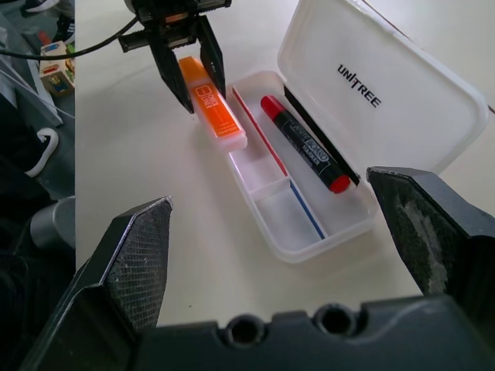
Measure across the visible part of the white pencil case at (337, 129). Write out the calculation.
Physical size ≈ 16.4 cm
Endpoints: (258, 223), (411, 42)
Apparent size = √((411 - 258)² + (223 - 42)²) = 237 px
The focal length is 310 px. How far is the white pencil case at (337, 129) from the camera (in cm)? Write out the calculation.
Depth = focal length × physical size / apparent size = 310 × 16.4 / 237 = 21.5 cm
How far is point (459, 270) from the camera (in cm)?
6.4
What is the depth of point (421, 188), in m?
0.07
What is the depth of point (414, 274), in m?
0.08
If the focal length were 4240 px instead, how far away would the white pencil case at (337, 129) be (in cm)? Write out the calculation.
Depth = focal length × physical size / apparent size = 4240 × 16.4 / 237 = 293.4 cm
